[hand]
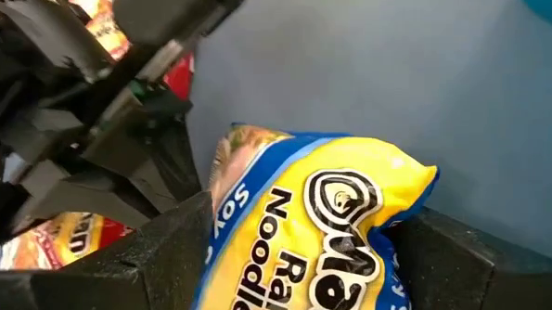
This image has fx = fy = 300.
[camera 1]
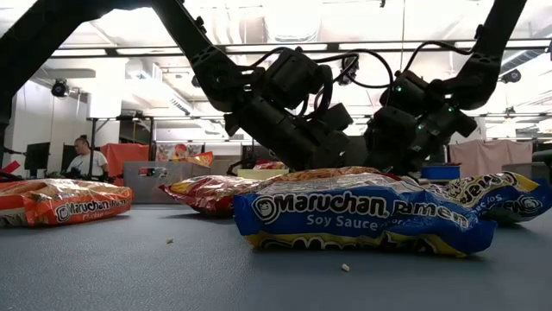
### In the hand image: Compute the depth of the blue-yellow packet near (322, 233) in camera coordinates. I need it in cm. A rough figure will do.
9 cm

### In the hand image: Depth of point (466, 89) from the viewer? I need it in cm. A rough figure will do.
12 cm

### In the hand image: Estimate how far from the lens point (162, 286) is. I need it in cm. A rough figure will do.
7 cm

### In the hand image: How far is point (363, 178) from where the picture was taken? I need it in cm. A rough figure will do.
9 cm

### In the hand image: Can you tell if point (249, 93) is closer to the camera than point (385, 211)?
no

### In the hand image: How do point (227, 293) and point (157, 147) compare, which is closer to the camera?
point (227, 293)

